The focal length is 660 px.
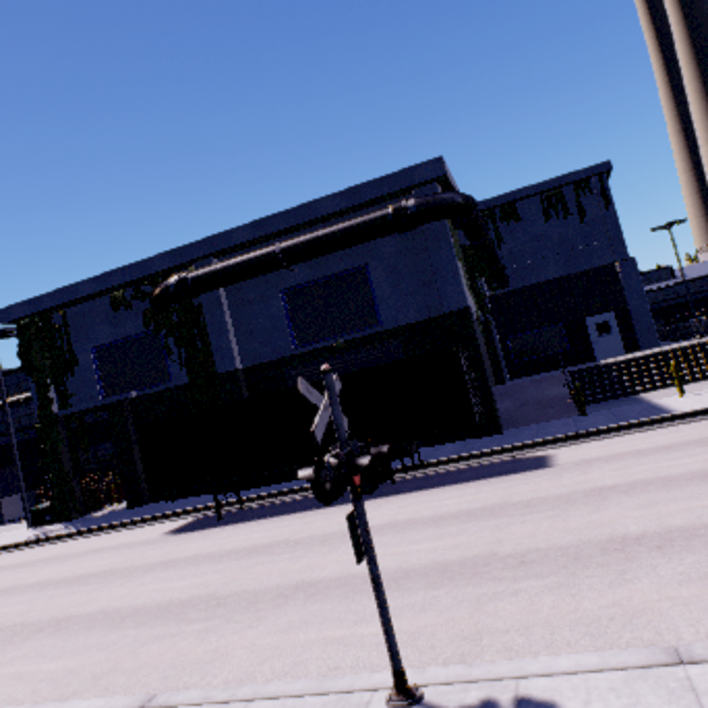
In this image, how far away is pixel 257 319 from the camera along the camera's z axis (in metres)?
28.4

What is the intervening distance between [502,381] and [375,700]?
99.2 feet

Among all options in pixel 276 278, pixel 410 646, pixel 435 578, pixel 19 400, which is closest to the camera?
pixel 410 646

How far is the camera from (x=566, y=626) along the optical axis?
23.6 ft

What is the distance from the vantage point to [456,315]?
84.3ft

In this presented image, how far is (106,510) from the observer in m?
32.3

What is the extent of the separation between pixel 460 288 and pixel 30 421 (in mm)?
31549

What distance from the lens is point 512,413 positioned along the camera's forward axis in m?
28.3

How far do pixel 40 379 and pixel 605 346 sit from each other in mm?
29701

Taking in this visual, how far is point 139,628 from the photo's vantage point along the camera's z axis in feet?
34.8

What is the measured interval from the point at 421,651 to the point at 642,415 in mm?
16227

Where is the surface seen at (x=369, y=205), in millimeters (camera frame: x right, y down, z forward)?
(527, -6000, 26831)

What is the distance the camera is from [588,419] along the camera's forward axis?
23.5 m

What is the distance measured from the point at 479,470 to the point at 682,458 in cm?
582

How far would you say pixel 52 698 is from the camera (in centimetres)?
822

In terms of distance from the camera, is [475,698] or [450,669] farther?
[450,669]

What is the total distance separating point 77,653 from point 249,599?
2.75m

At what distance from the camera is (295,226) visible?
27.0 meters

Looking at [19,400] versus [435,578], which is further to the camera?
[19,400]

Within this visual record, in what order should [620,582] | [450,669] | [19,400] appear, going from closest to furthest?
[450,669] → [620,582] → [19,400]

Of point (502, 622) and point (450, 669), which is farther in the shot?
point (502, 622)

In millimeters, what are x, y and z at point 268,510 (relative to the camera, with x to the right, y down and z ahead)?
(-2802, 4951, 20943)

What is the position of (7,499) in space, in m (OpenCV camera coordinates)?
(-23.80, 9.95, 43.65)
